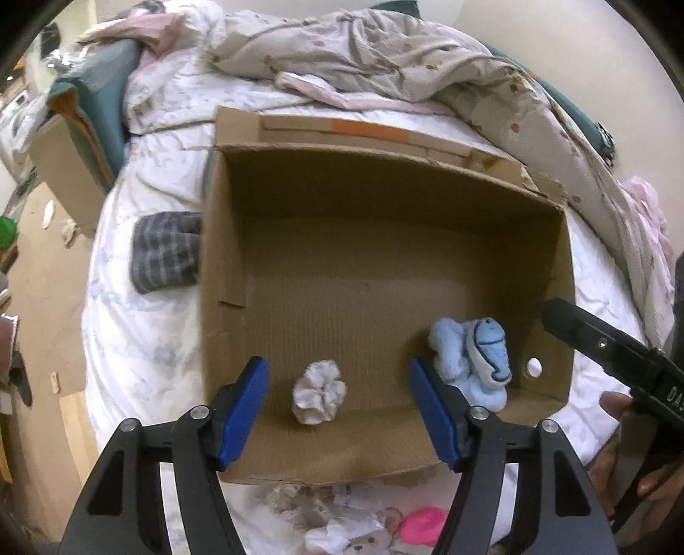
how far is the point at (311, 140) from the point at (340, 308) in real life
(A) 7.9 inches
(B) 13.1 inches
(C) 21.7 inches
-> A
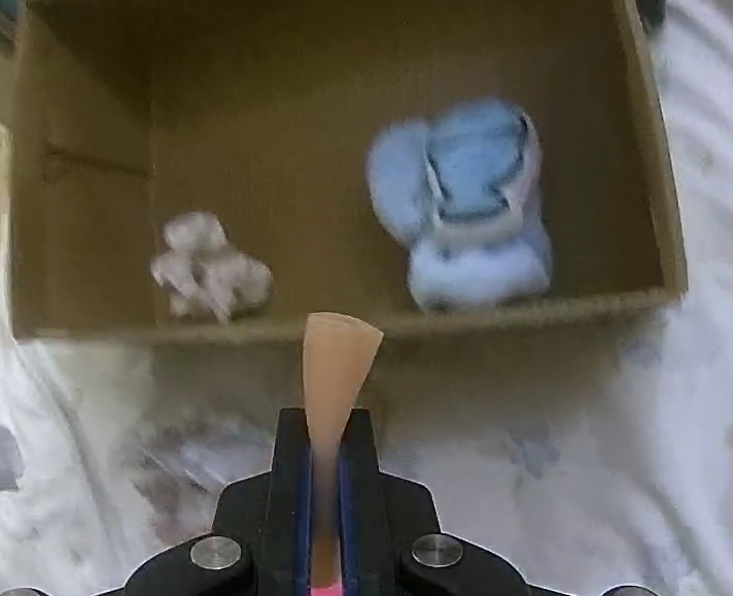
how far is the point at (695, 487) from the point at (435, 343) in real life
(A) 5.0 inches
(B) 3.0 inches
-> A
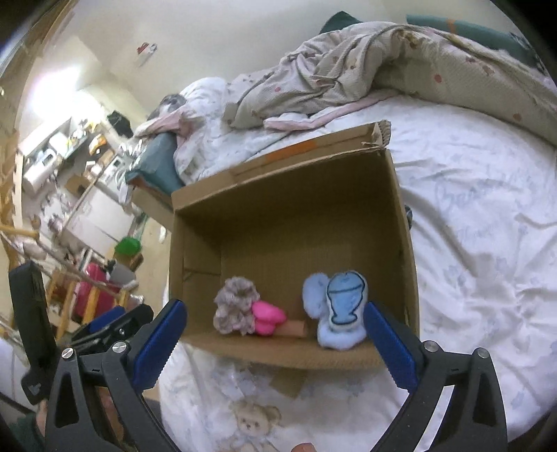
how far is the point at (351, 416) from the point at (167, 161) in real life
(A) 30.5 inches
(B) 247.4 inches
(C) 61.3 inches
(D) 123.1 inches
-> A
